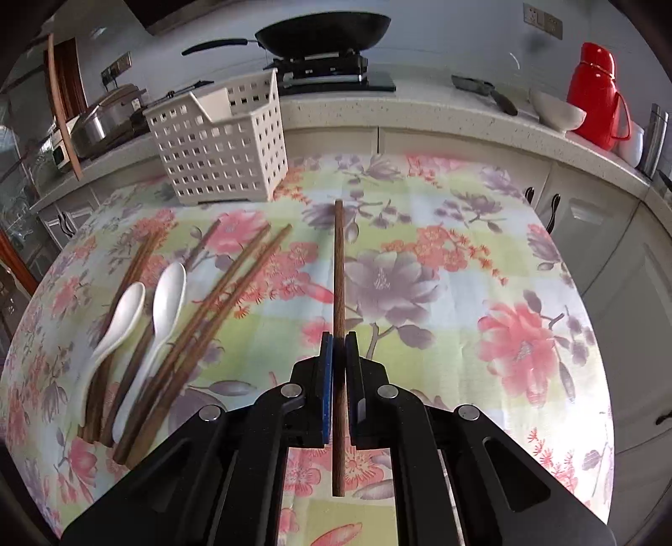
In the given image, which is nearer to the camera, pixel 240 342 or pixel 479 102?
pixel 240 342

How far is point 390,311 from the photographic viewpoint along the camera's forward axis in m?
0.18

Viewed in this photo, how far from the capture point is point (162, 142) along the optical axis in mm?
226

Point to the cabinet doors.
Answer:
[588,219]

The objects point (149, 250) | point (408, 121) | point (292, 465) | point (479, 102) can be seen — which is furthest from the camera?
point (479, 102)

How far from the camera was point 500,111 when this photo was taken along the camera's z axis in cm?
27.2

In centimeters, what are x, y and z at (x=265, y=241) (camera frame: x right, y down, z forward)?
(-6.9, -3.4, 23.7)

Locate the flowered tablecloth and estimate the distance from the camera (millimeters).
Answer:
(483,261), 206 millimeters

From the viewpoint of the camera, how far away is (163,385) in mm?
143

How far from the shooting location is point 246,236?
0.24 metres

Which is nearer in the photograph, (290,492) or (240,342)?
(290,492)

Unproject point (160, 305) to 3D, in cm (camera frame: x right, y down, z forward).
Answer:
(-14.4, 2.3, 17.4)

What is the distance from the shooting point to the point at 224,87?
0.777 ft

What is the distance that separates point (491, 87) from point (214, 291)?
2.198 feet

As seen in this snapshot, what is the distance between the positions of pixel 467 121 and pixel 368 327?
28.8 centimetres

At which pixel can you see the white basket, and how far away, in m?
[223,147], 0.234 m

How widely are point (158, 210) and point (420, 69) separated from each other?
851 millimetres

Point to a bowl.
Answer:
(557,111)

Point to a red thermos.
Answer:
[594, 88]

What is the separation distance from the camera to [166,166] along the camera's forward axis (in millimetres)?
253

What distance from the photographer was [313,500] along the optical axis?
10.0 cm

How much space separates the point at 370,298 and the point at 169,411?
0.548 feet
